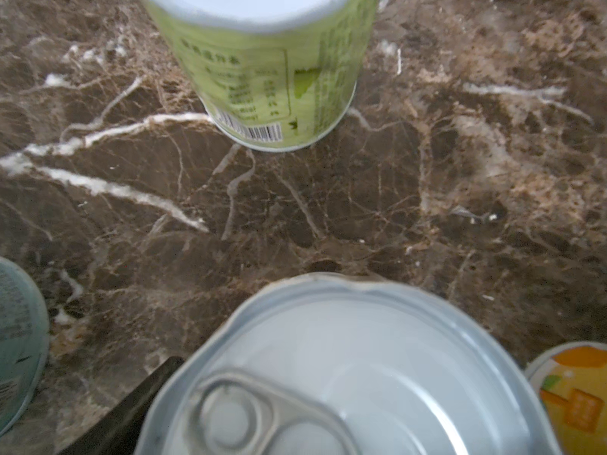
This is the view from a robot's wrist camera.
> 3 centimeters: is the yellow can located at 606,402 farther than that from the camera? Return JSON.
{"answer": true}
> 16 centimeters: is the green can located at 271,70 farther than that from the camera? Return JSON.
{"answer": false}
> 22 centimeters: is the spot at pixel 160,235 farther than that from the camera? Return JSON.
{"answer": false}
